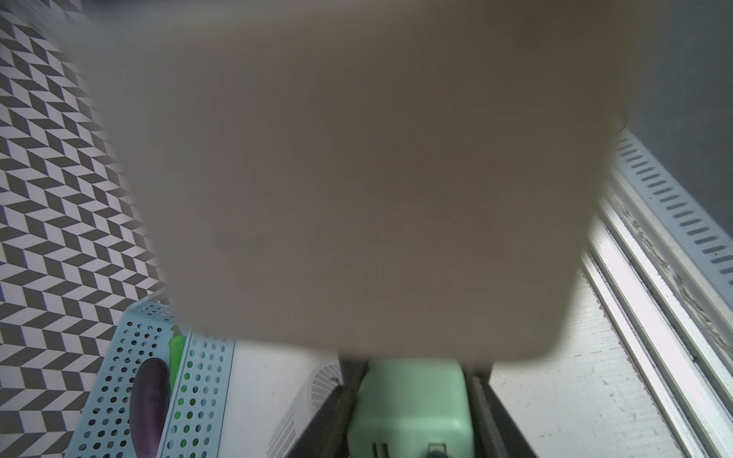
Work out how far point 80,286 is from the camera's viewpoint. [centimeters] 40.0
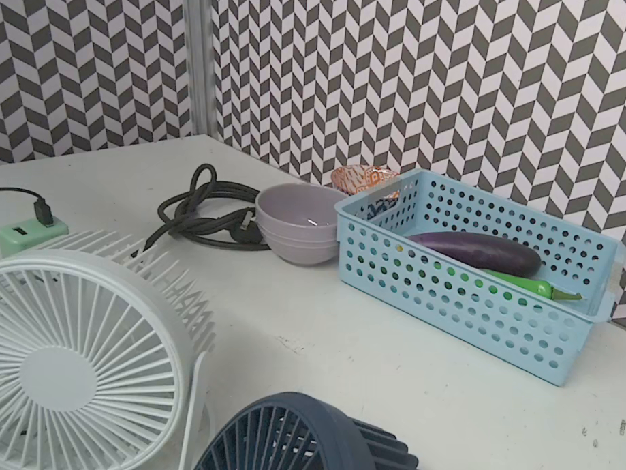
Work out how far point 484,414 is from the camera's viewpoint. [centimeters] 36.6
